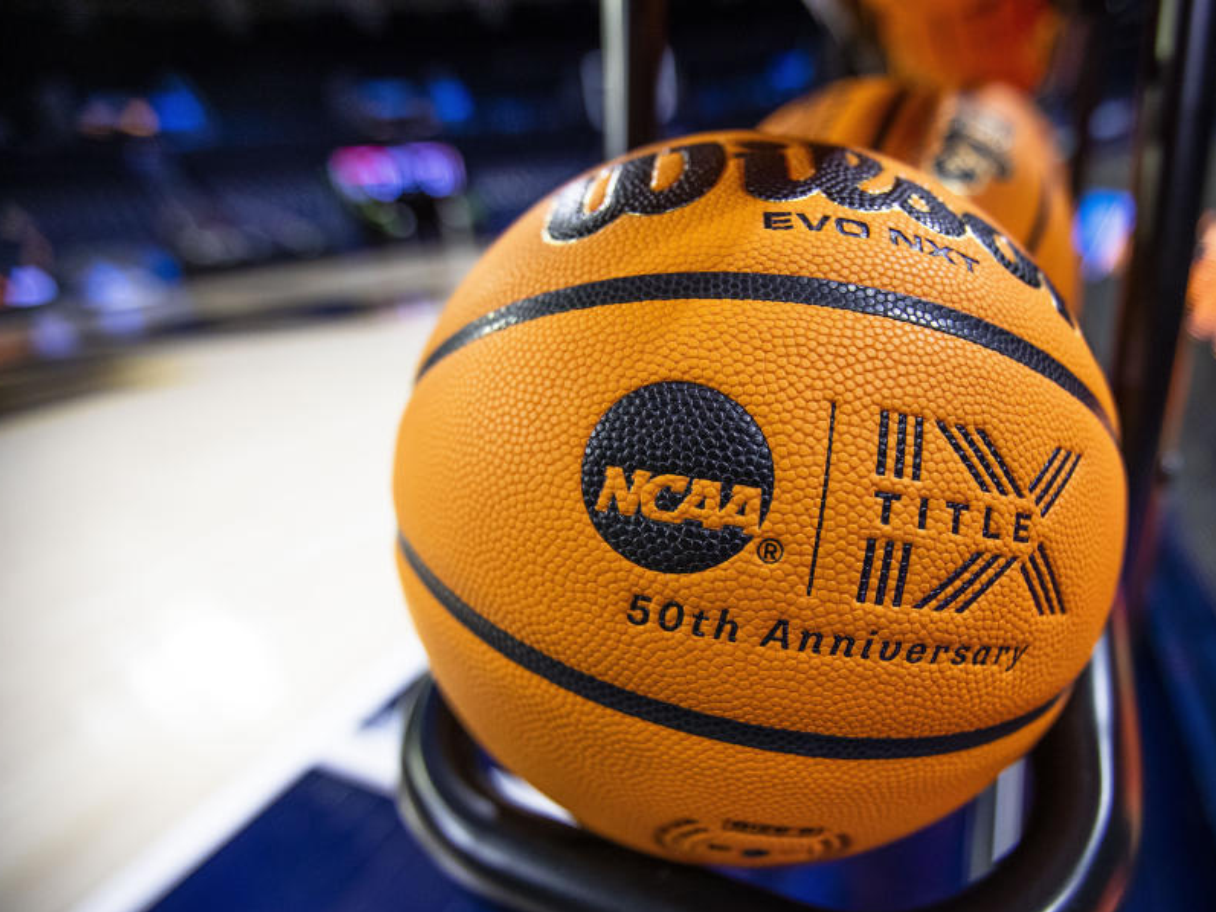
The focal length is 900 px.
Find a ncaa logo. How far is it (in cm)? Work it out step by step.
Pixel: (676, 478)
Endpoints: (592, 429), (760, 525)
Apparent size = √((760 - 592)² + (525 - 429)²) = 193 px
True size ≈ 5.7 cm
Distance from the camera = focal length · true size / apparent size = 900 · 5.7 / 193 = 26.6 cm
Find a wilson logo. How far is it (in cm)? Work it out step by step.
Pixel: (778, 185)
Endpoints: (572, 180), (1053, 285)
Apparent size = √((1053 - 572)² + (285 - 180)²) = 492 px
True size ≈ 17.4 cm
Distance from the camera = focal length · true size / apparent size = 900 · 17.4 / 492 = 31.8 cm
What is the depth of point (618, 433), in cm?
27.1
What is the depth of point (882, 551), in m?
0.268
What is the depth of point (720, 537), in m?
0.265
